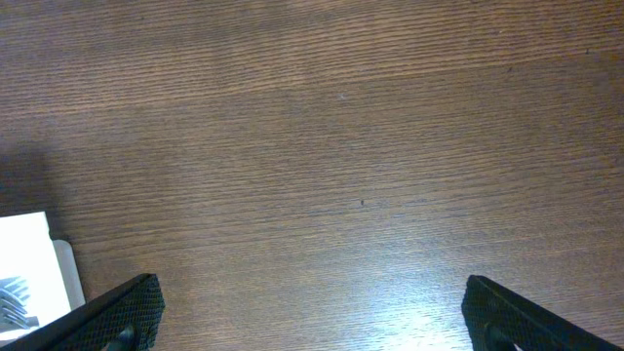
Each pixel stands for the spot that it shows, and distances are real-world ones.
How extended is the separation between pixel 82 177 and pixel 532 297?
342 mm

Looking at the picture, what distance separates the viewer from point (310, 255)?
0.230m

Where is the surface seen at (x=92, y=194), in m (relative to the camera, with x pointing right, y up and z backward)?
(-0.153, -0.014, -0.221)

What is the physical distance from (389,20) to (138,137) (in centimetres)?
19.0

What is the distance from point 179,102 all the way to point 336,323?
19.5cm

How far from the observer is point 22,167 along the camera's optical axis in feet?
0.712

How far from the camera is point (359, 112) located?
220mm

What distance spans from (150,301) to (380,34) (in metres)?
0.206

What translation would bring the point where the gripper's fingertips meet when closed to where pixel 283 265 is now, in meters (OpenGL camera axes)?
(-0.019, -0.031, -0.135)

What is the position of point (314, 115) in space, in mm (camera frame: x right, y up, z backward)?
(4, 41, -220)

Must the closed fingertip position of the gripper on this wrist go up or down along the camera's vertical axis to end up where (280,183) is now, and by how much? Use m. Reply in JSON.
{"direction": "up", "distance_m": 0.028}

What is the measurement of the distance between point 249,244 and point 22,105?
0.180 meters

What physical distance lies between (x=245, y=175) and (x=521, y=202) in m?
0.202

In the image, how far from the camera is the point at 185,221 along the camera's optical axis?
225 millimetres

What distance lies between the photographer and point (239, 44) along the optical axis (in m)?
0.214

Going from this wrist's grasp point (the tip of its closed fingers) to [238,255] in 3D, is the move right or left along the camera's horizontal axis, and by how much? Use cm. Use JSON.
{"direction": "left", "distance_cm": 5.1}

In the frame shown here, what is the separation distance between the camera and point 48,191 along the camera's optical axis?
0.720 ft

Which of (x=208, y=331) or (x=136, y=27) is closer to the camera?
(x=136, y=27)

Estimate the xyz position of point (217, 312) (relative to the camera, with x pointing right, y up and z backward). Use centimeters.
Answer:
(-6.7, -10.2, -23.2)

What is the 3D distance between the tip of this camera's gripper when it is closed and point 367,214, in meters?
0.139

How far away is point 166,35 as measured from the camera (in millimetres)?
212

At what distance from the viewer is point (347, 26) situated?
0.215 m

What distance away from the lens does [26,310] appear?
175 mm
